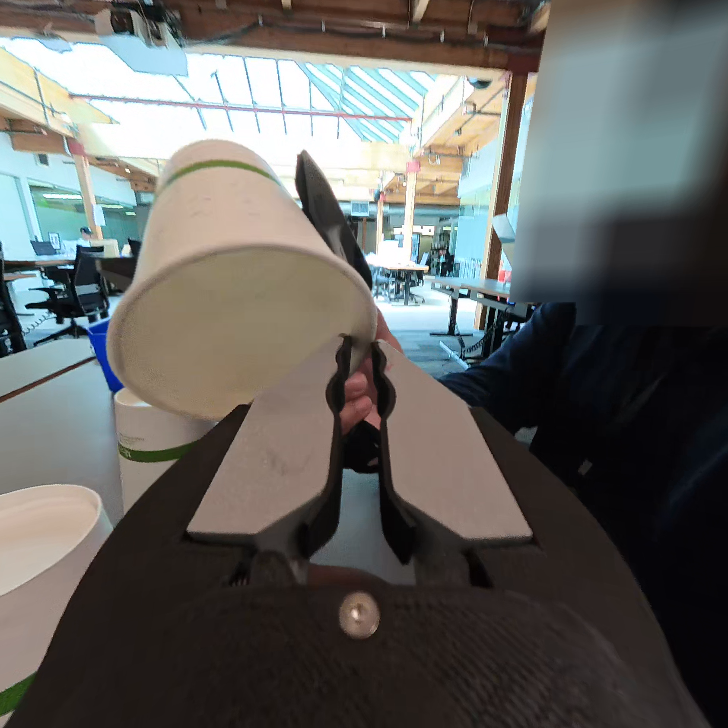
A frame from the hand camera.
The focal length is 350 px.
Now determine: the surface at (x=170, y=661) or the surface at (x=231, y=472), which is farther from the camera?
the surface at (x=231, y=472)
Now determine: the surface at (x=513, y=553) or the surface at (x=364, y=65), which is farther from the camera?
the surface at (x=364, y=65)
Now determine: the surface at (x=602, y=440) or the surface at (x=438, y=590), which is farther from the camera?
the surface at (x=602, y=440)
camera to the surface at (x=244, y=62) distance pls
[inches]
187.2 inches
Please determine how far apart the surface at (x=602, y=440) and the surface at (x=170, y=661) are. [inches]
15.9 inches
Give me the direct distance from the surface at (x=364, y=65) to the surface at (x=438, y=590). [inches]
193.8 inches
